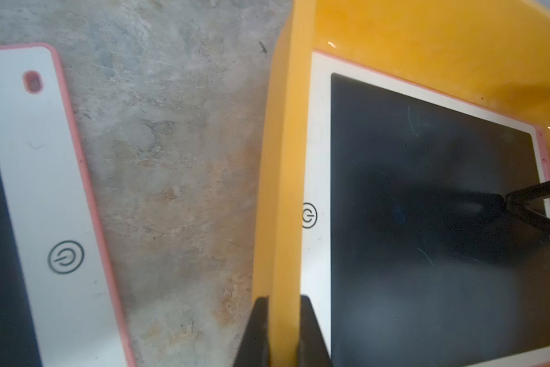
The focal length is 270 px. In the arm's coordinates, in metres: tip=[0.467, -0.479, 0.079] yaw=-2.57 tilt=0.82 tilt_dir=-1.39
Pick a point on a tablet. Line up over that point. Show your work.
Tablet: at (9, 310)
Going straight down, the gripper lands at: (241, 283)
Offset right in the image ≈ -0.095 m
Offset up in the image ≈ -0.003 m
Image right, in the arm's axes = (cos(yaw), sin(yaw)) = (cos(-2.57), sin(-2.57)) = (-0.841, -0.541)
Image up, in the arm's axes = (-sin(yaw), cos(yaw)) = (0.541, -0.841)
Move = offset right × image right + offset up × image up = -0.095 × (-0.841, -0.541) + (-0.003) × (0.541, -0.841) = (0.078, 0.054) m
Target = tip + move = (0.467, -0.479) + (0.078, 0.054) = (0.545, -0.425) m
Length of the move = √(0.078² + 0.054²) = 0.095 m
Lined up already (within 0.02 m)? 0.095 ≥ 0.02, so no
